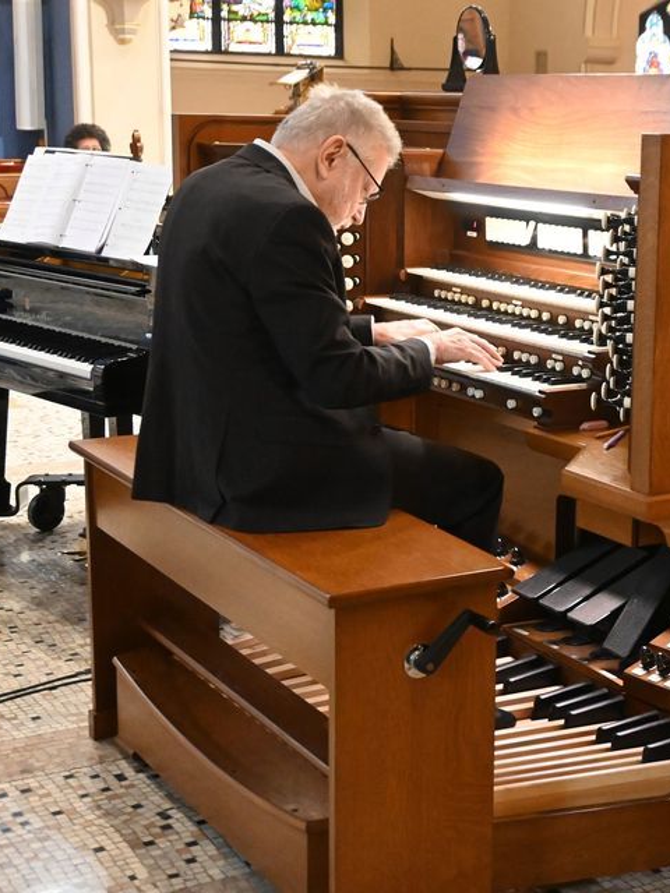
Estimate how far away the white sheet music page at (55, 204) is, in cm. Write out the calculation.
Edges: (63, 149), (51, 246)
Real size: about 30.5 cm
Size in pixels = sqrt((63 - 51)^2 + (246 - 149)^2) = 98 px
Focal length: about 1530 px
Distance = focal length * real size / size in pixels = 1530 * 30.5 / 98 = 476.2 cm
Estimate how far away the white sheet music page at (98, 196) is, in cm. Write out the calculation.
Edges: (98, 151), (98, 255)
Real size: about 31.2 cm
Size in pixels = 255 - 151 = 104 px
Distance = focal length * real size / size in pixels = 1530 * 31.2 / 104 = 459.0 cm
